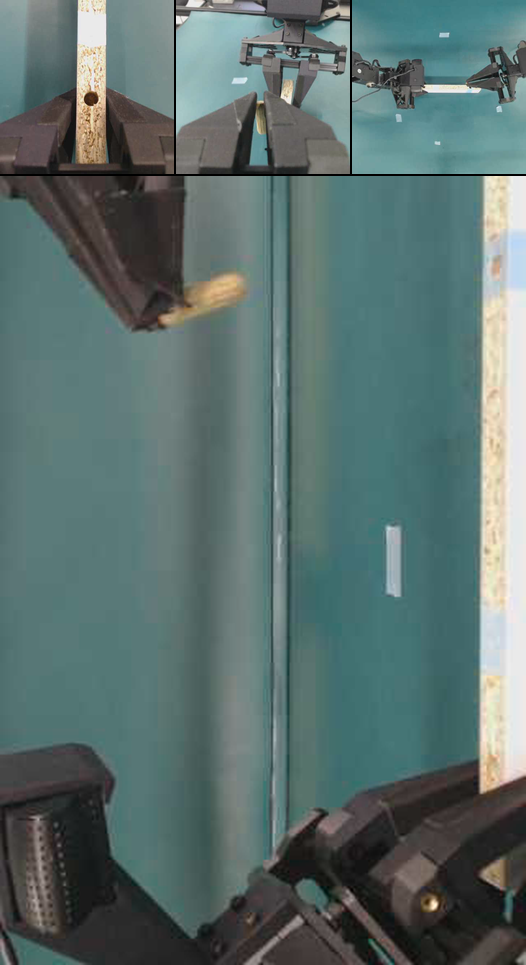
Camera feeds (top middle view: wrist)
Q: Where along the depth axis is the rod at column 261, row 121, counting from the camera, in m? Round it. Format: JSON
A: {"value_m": 0.16}
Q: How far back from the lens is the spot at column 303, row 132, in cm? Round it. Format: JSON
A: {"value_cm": 8}
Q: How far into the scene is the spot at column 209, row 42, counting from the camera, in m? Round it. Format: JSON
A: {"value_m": 0.56}
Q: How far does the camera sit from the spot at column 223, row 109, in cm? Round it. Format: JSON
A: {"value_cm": 11}
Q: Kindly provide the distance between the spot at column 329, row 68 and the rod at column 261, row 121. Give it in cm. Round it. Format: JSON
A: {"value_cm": 19}
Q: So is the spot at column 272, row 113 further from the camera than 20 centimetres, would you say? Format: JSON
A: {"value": false}
